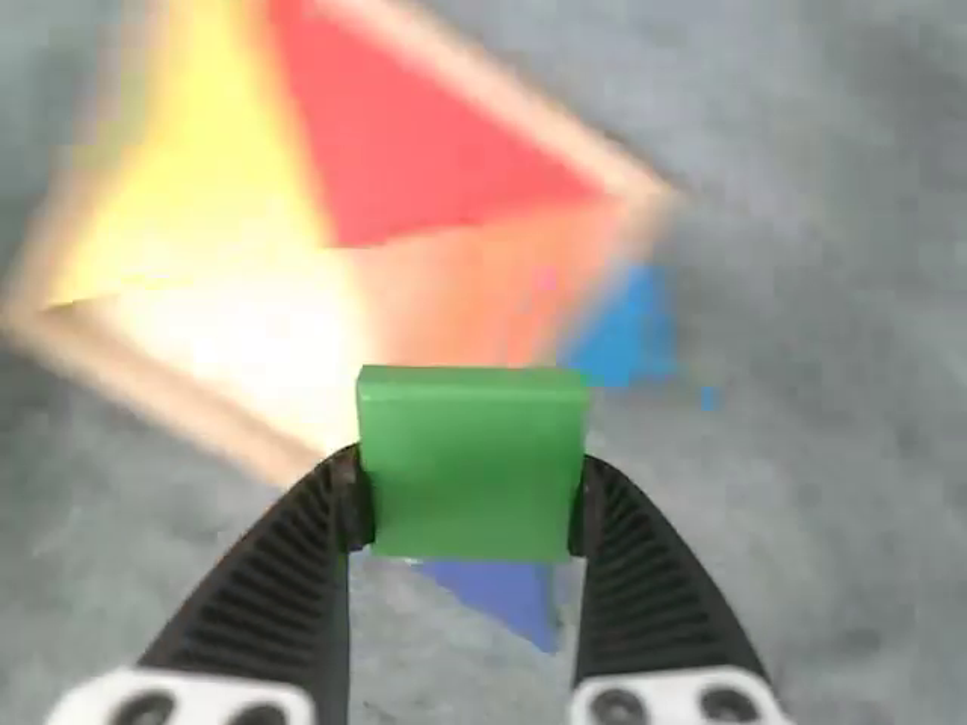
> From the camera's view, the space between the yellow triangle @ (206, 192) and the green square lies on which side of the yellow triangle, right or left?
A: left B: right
B
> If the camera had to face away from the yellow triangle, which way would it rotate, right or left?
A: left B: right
B
